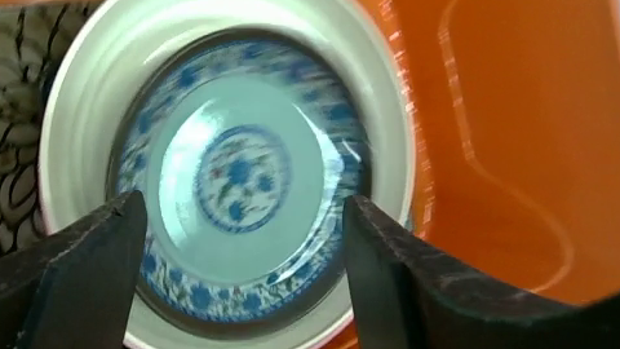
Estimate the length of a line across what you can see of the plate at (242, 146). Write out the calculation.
Actual size ≈ 14.7 cm
Opposite edges: (191, 329), (281, 34)
Apparent size = √((281 − 191)² + (329 − 34)²) = 308 px
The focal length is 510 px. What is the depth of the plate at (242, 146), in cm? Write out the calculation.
Depth = focal length × actual size / apparent size = 510 × 14.7 / 308 = 24.3 cm
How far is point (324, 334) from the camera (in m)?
0.258
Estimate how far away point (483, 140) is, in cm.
34.5
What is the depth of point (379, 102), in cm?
28.8
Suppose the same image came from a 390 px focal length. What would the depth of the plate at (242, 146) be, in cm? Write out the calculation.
Depth = focal length × actual size / apparent size = 390 × 14.7 / 308 = 18.6 cm
